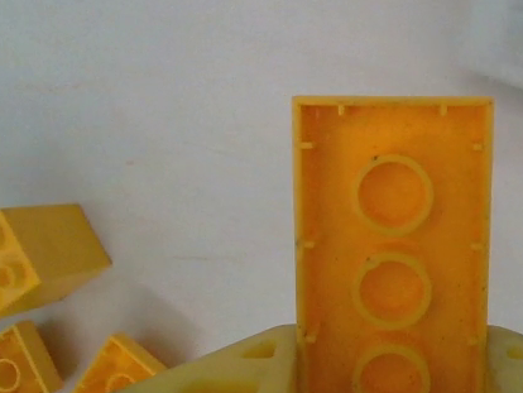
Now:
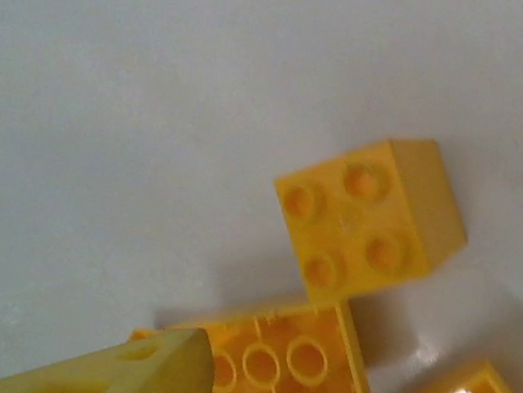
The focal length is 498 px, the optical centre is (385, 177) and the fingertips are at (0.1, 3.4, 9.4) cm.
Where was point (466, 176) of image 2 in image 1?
[102, 221]
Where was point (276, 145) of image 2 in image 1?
out of view
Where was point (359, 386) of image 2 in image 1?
[41, 378]
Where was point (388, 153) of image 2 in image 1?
[1, 217]
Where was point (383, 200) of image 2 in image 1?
[1, 245]
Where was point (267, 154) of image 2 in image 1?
out of view
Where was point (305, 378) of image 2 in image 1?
[6, 389]
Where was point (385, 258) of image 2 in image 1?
[8, 280]
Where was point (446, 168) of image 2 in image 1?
[89, 219]
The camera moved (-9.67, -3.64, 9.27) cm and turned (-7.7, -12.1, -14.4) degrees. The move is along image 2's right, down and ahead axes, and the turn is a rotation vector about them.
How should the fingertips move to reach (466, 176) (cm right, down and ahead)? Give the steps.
Same point in image 1: (102, 221)
Lens distortion: small
Corrected for the turn = (102, 221) rotated by (7.7, 12.1, 14.4) degrees = (232, 100)
Shift in x = 232 - 466 = -234 px
Pixels from centre = 232 - 385 = -153 px
Depth = (focal length × move right - pixels from centre × move ahead) / shift = (498 × (-9.67) - (-153) × 9.27) / (-234) = (-4815.66 - (-1418.31)) / (-234) = -3397.35 / (-234) = 14.5 cm
Right of the camera = (x - centre x) × depth / focal length = (466 - 385) × 14.5 / 498 = 2.4 cm
Down from the camera = (y - centre y) × depth / focal length = (176 - 177) × 14.5 / 498 = 0.0 cm
From the fingertips = (right, down, depth) - fingertips = (2.4, 0.0, 14.5) - (0.1, 3.4, 9.4) = (2.3, -3.4, 5.1) cm
Is that point where the fingertips would close? no
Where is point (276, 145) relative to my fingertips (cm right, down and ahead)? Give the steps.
Same point in image 1: out of view, so can't triangulate
Estimated depth ≈ 16.4 cm
Right of the camera = (x - centre x) × depth / focal length = (276 - 385) × 16.4 / 498 = -3.6 cm
Down from the camera = (y - centre y) × depth / focal length = (145 - 177) × 16.4 / 498 = -1.1 cm
From the fingertips = (right, down, depth) - fingertips = (-3.6, -1.1, 16.4) - (0.1, 3.4, 9.4) = (-3.7, -4.5, 7.0) cm
Is that point where the fingertips would close? no
